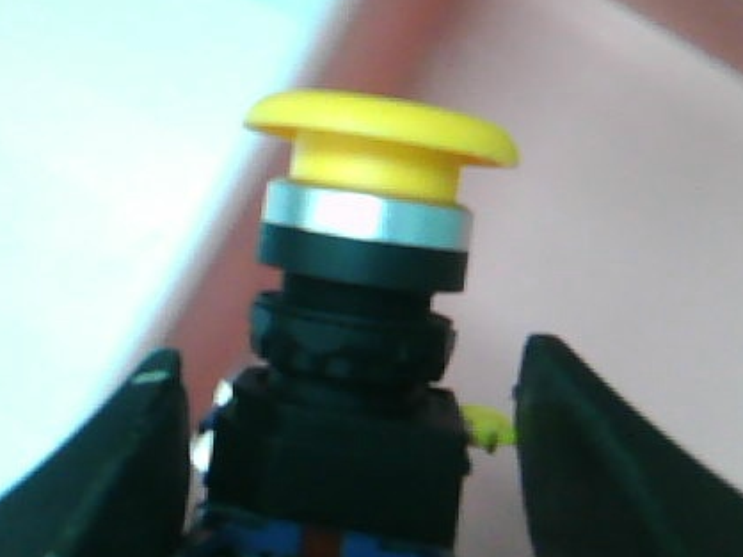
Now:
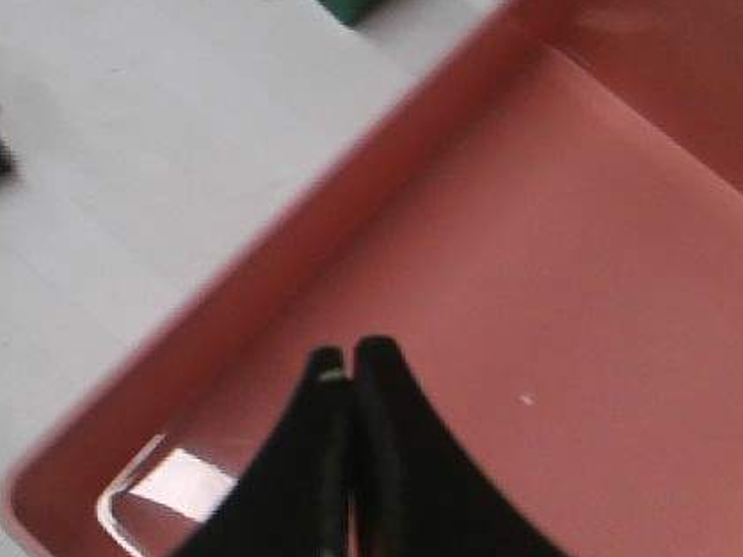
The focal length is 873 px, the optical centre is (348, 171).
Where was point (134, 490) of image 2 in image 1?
out of view
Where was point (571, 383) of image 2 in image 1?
hidden
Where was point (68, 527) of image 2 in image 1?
out of view
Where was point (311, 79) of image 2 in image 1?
[156, 57]
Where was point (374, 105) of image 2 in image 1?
[254, 78]
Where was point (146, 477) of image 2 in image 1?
out of view
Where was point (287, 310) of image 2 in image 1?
hidden
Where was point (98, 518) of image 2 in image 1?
out of view
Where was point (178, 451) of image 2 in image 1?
out of view
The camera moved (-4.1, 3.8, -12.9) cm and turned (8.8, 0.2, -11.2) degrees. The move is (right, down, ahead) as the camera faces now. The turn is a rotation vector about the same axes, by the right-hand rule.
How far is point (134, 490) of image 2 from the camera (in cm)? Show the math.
Same point in image 1: out of view, so can't triangulate
Depth by eye ≈ 33.1 cm
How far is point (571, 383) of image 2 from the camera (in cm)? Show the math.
Same point in image 1: hidden, so can't triangulate
Depth by eye ≈ 37.6 cm
